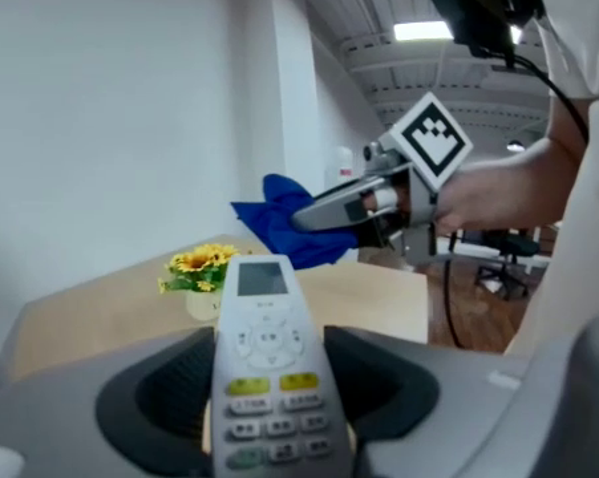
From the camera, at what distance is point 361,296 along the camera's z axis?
54.5 cm

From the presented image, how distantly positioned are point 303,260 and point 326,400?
133 mm

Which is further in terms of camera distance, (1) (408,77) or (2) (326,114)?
(1) (408,77)

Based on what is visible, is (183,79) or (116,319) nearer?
(116,319)

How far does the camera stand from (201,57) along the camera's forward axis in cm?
73.3

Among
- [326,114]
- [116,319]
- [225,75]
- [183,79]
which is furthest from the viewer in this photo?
[326,114]

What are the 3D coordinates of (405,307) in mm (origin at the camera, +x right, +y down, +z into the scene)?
(278, 175, 498)

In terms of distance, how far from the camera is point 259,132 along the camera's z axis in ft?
3.688

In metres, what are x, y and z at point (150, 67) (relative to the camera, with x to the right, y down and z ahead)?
(-0.599, -0.756, 0.537)

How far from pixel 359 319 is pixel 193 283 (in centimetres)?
38.8

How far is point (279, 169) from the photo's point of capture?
3.757 ft

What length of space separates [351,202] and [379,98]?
15.743 ft

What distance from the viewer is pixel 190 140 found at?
805 mm

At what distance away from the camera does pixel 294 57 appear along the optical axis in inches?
41.05

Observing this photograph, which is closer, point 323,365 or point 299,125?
point 323,365

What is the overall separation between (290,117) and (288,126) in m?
0.063

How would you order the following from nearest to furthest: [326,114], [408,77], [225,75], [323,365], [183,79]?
[323,365] → [183,79] → [225,75] → [326,114] → [408,77]

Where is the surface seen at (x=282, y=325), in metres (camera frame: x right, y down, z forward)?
(-0.009, 0.054, 0.120)

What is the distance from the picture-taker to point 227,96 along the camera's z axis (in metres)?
0.943

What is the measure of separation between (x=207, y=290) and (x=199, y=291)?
19 millimetres

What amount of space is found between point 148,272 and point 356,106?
11.663 feet

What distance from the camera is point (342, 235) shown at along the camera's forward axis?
20.4 cm

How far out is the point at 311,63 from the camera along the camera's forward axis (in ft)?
4.000
